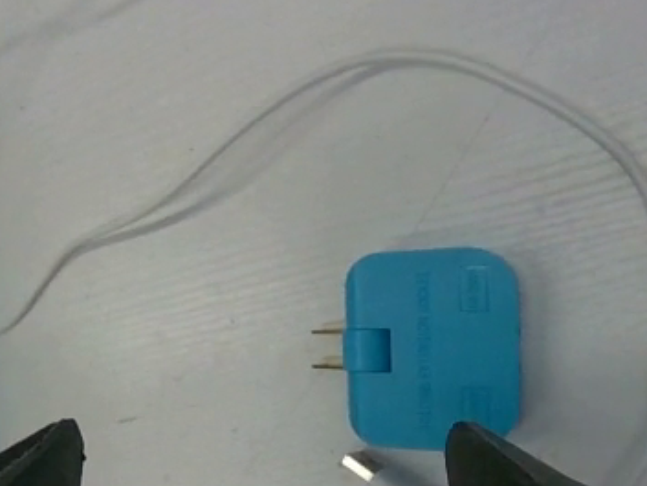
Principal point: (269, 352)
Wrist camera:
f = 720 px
Operator: Please state where the plug is relative to the camera as three numbers (x, y, z) in cm, using axes x right, y down, z forward.
Robot: (5.2, -0.2, 22.6)
